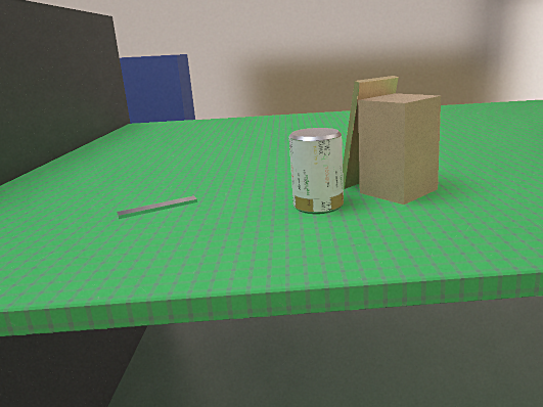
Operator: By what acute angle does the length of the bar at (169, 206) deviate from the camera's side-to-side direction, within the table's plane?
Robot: 25 degrees
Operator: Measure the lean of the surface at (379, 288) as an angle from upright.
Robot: 2 degrees
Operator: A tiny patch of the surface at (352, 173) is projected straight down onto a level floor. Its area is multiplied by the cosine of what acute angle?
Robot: 78 degrees
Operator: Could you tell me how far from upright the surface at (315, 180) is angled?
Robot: 0 degrees
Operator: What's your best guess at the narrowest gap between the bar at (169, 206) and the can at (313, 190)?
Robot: 0.16m
